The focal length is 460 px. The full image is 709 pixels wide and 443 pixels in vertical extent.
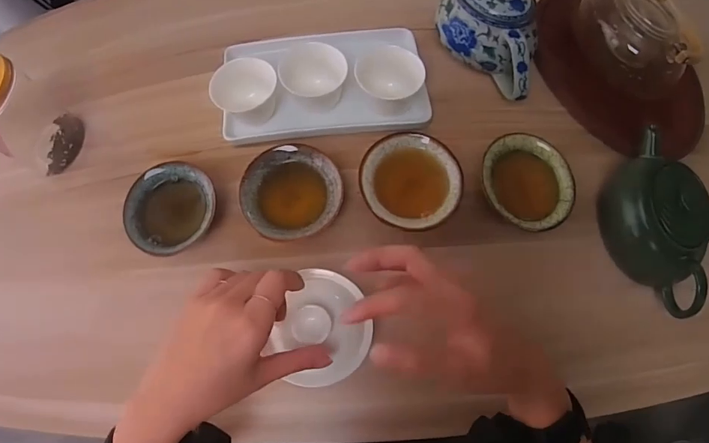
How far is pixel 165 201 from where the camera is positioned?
404mm

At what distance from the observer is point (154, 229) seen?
39.6cm

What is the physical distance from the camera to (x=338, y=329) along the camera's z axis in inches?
13.48

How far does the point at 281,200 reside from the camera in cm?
40.8

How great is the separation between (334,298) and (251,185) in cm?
12.8

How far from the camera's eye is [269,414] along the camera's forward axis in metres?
0.367

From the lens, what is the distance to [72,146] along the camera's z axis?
446 millimetres

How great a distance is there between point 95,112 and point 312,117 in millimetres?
266

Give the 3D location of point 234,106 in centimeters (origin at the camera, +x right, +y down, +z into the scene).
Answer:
(-10.6, -10.7, 40.6)

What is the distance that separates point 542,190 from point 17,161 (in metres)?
0.584

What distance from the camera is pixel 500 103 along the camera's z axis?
0.452 m

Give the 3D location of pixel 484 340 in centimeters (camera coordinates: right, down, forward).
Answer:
(8.2, 6.9, 27.0)

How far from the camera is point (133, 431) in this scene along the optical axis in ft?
0.824

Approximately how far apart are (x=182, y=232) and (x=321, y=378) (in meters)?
0.182

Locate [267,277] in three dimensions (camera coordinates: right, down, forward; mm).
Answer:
(-54, 35, 281)

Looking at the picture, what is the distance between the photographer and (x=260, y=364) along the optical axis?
277 millimetres
